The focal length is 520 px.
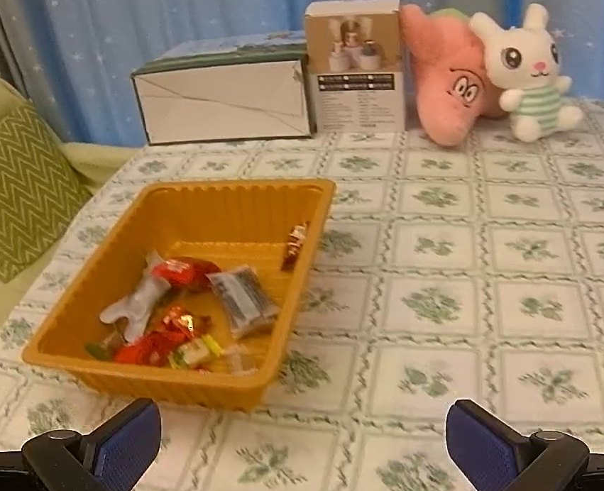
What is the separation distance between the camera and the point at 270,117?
2.515 ft

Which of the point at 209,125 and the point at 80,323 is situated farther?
the point at 209,125

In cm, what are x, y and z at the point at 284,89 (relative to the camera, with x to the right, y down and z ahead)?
(-2.5, -22.3, 73.7)

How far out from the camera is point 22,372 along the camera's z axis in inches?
17.58

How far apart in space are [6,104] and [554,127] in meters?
1.387

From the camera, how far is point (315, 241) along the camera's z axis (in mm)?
448

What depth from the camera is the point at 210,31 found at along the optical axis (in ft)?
3.649

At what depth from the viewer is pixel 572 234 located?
511 millimetres

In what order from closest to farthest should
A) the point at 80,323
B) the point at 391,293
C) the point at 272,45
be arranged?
the point at 80,323
the point at 391,293
the point at 272,45

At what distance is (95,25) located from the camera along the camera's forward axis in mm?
1280

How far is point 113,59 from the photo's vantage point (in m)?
1.319

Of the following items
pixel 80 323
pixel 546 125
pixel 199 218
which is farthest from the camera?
pixel 546 125

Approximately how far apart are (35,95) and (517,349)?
1554 mm

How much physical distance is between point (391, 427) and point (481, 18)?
0.566 meters

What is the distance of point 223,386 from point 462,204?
14.26 inches

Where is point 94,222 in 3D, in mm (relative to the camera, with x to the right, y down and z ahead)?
(-269, -32, 654)

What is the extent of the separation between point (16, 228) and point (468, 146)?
1.087 meters

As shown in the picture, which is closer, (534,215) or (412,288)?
(412,288)

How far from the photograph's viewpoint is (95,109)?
1.437 meters

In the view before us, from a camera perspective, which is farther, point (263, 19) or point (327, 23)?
point (263, 19)

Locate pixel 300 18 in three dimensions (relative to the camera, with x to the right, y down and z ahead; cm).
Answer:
(-0.3, -48.7, 106.6)

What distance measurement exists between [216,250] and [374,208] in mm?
181

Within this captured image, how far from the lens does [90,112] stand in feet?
4.767
